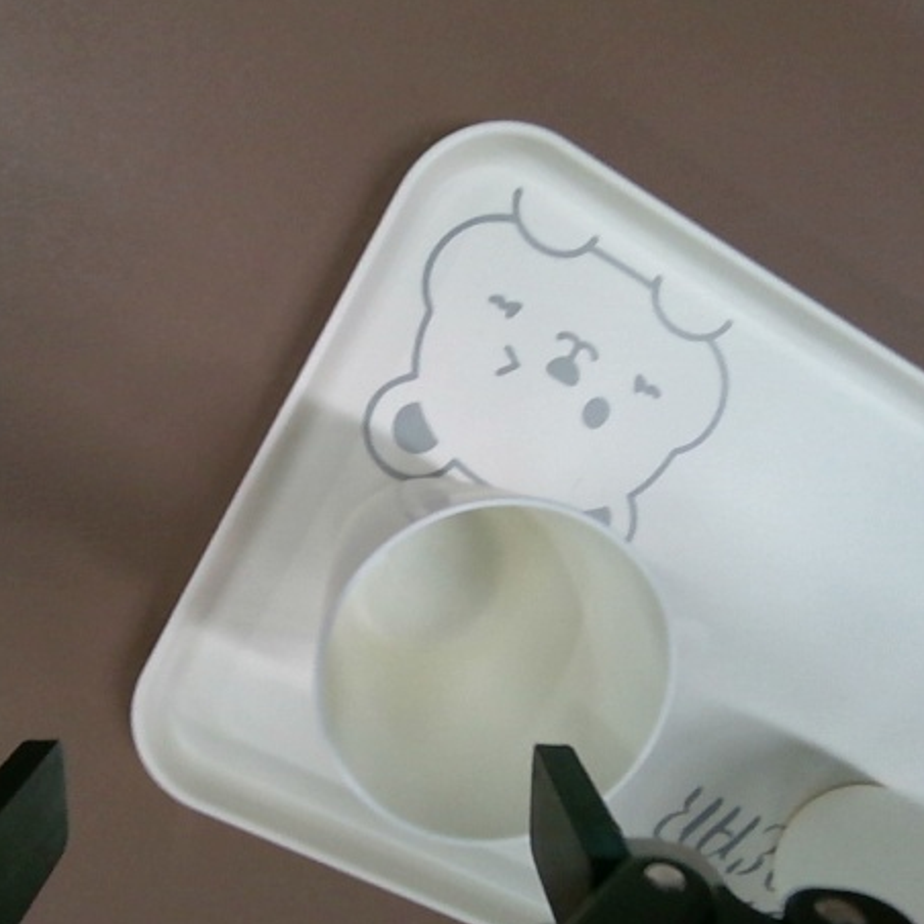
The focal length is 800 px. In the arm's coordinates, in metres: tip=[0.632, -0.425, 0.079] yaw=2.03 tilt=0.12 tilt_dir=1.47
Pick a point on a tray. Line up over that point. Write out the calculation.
Tray: at (802, 483)
Going straight down, the gripper lands at: (287, 652)
Offset right in the picture ≈ 0.164 m
Offset up in the picture ≈ 0.047 m
Picture right, in the arm's axes = (cos(yaw), sin(yaw)) = (cos(2.03), sin(2.03)) = (-0.443, 0.896)
Picture up, in the arm's axes = (-sin(yaw), cos(yaw)) = (-0.896, -0.443)
Move = offset right × picture right + offset up × picture up = 0.164 × (-0.443, 0.896) + 0.047 × (-0.896, -0.443) = (-0.115, 0.126) m
Goal = tip + move = (0.632, -0.425) + (-0.115, 0.126) = (0.517, -0.299) m
Length of the move = √((-0.115)² + 0.126²) = 0.171 m
Already lined up (within 0.02 m)? 0.171 ≥ 0.02, so no
